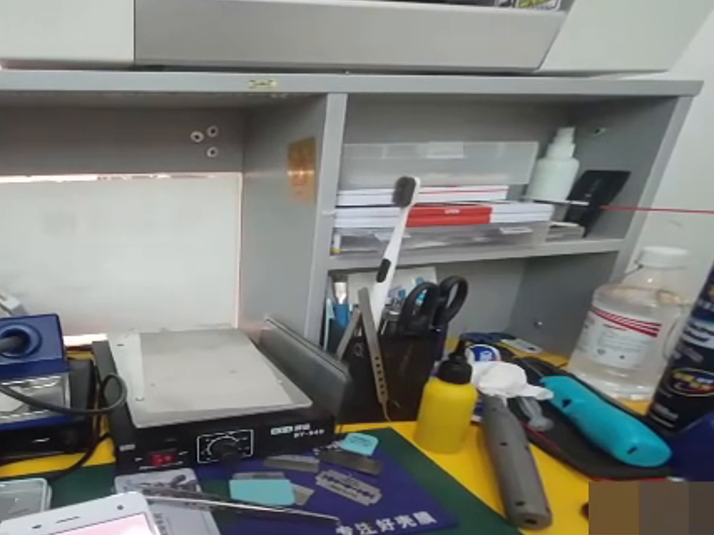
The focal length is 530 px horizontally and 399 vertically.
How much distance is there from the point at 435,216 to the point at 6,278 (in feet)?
1.353

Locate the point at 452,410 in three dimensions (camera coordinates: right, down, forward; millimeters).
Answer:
(64, 139, 422)

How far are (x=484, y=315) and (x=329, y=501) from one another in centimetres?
43.0

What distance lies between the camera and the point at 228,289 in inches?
23.77

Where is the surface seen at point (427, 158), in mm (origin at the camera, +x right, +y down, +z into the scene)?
(48, -112, 469)

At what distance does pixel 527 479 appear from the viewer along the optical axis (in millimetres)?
373

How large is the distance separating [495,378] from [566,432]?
0.070 meters

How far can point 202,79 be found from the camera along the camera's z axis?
0.350m

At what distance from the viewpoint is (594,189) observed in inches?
23.93

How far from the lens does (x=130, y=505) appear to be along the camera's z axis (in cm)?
20.4

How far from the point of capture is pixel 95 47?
303mm

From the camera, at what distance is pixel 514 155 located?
0.513 m

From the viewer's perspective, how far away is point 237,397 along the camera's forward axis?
0.376m

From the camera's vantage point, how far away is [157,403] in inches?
13.86

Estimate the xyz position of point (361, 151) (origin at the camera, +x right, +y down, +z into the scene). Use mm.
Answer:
(-2, -117, 443)
